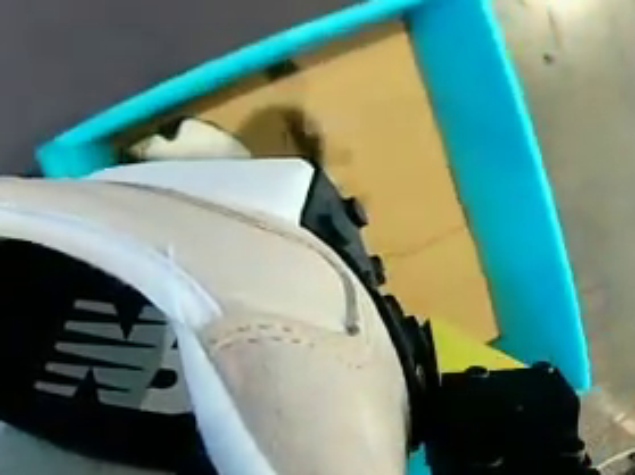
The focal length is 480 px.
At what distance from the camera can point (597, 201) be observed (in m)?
1.381

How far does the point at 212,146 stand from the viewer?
0.344 meters

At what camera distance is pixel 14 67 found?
357 mm

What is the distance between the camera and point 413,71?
40.1 cm

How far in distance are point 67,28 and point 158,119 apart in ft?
0.404

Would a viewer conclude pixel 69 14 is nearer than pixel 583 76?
Yes

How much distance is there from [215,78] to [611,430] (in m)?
2.266

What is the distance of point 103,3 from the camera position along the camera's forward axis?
35.4 cm

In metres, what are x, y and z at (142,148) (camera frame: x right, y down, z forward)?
(-0.139, -0.064, 0.355)

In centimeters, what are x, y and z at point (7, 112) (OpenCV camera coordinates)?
(-29.3, -9.7, 36.8)

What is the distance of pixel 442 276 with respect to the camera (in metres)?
0.468

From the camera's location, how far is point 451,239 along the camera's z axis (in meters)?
0.457

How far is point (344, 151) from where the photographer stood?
416 millimetres

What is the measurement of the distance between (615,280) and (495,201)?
57.62 inches

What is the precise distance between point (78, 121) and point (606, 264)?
1.643 metres

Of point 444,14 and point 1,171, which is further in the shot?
point 1,171

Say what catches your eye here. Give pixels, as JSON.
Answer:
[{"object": "white shoe", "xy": [89, 271]}]

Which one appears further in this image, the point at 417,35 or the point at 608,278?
the point at 608,278
